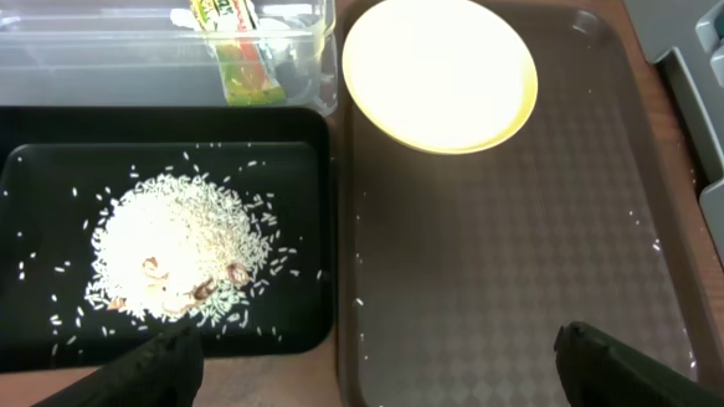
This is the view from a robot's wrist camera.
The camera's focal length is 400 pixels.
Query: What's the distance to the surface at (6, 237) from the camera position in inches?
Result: 12.2 inches
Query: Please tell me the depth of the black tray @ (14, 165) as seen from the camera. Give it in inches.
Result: 13.0 inches
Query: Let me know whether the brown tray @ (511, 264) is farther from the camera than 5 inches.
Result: yes
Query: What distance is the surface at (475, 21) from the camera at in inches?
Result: 15.9 inches
